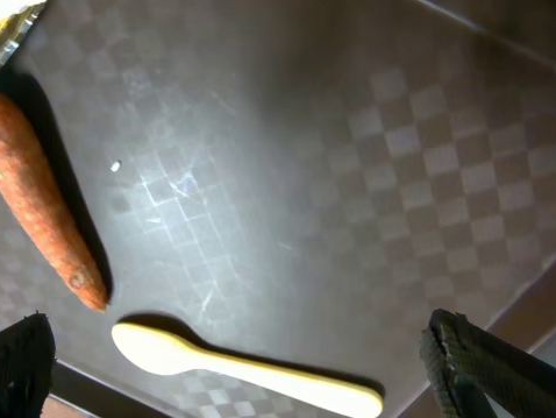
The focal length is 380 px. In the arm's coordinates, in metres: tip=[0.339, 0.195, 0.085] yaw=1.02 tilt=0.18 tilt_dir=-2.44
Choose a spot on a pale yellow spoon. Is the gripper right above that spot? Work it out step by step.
Pale yellow spoon: pixel (163, 354)
Where the gripper would land: (265, 209)
Gap right in the image ~ -0.056 m
Gap up in the image ~ -0.096 m
Image right, in the arm's axes = (cos(yaw), sin(yaw)) = (cos(1.02), sin(1.02)) = (0.523, 0.852)
Image up, in the arm's axes = (-sin(yaw), cos(yaw)) = (-0.852, 0.523)
Move = gap right * image right + gap up * image up = -0.056 * (0.523, 0.852) + (-0.096) * (-0.852, 0.523) = (0.053, -0.098) m
New position = tip + move = (0.339, 0.195) + (0.053, -0.098) = (0.392, 0.097) m
Length of the move = sqrt(0.053**2 + (-0.098)**2) = 0.111 m
Lined up (within 0.02 m)? 0.111 >= 0.02, so no
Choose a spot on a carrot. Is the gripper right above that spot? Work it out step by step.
Carrot: pixel (0, 134)
Where the gripper would land: (265, 209)
Gap right in the image ~ -0.116 m
Gap up in the image ~ 0.036 m
Image right, in the arm's axes = (cos(yaw), sin(yaw)) = (cos(1.02), sin(1.02)) = (0.523, 0.852)
Image up, in the arm's axes = (-sin(yaw), cos(yaw)) = (-0.852, 0.523)
Move = gap right * image right + gap up * image up = -0.116 * (0.523, 0.852) + 0.036 * (-0.852, 0.523) = (-0.091, -0.080) m
New position = tip + move = (0.339, 0.195) + (-0.091, -0.080) = (0.248, 0.115) m
Length of the move = sqrt((-0.091)**2 + (-0.080)**2) = 0.121 m
Lined up (within 0.02 m)? 0.121 >= 0.02, so no
